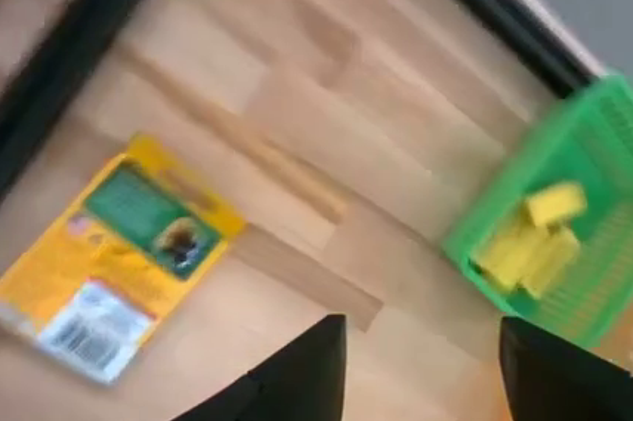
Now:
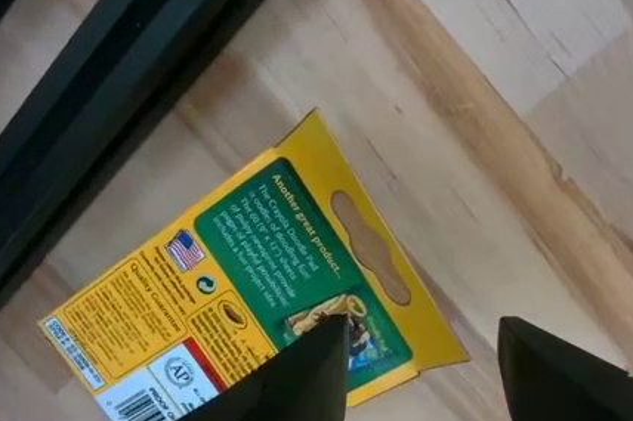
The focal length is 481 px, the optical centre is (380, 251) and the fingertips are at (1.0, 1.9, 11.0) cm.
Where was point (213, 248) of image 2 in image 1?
[98, 215]
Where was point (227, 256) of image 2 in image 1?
[108, 217]
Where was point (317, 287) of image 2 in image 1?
[164, 218]
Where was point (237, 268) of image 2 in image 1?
[115, 222]
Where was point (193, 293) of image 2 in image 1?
[89, 246]
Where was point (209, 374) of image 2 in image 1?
[111, 291]
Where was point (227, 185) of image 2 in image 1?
[95, 181]
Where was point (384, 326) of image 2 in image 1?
[204, 226]
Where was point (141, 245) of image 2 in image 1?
[46, 230]
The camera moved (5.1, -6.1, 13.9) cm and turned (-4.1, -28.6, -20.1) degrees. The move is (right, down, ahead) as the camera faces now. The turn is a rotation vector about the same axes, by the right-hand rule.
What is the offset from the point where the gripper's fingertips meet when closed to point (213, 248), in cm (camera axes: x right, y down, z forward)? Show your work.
Match in image 1: (98, 215)
Lens distortion: small
Corrected for the turn = (98, 215) rotated by (4.1, 28.6, 20.1) degrees = (390, 142)
Parallax in x = 390 - 213 = 177 px
Pixels from centre = 390 - 380 = 10 px
Depth = (focal length * move right - pixels from centre * move ahead) / parallax = (481 * 5.1 - 10 * 13.9) / 177 = (2453.1 - 139) / 177 = 2314.1 / 177 = 13.1 cm
Right of the camera = (x - centre x) * depth / focal length = (213 - 380) * 13.1 / 481 = -4.5 cm
Down from the camera = (y - centre y) * depth / focal length = (248 - 251) * 13.1 / 481 = -0.1 cm
Offset = (right, down, depth) - fingertips = (-4.5, -0.1, 13.1) - (1.0, 1.9, 11.0) = (-5.5, -2.0, 2.1) cm
Between the fingers? no
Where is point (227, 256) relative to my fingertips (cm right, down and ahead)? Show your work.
Match in image 1: (108, 217)
Lens distortion: small
Corrected for the turn = (108, 217) rotated by (4.1, 28.6, 20.1) degrees = (397, 146)
Parallax in x = 397 - 227 = 170 px
Pixels from centre = 397 - 380 = 17 px
Depth = (focal length * move right - pixels from centre * move ahead) / parallax = (481 * 5.1 - 17 * 13.9) / 170 = (2453.1 - 236.3) / 170 = 2216.8 / 170 = 13.0 cm
Right of the camera = (x - centre x) * depth / focal length = (227 - 380) * 13.0 / 481 = -4.1 cm
Down from the camera = (y - centre y) * depth / focal length = (256 - 251) * 13.0 / 481 = 0.1 cm
Offset = (right, down, depth) - fingertips = (-4.1, 0.1, 13.0) - (1.0, 1.9, 11.0) = (-5.1, -1.8, 2.0) cm
Between the fingers? no
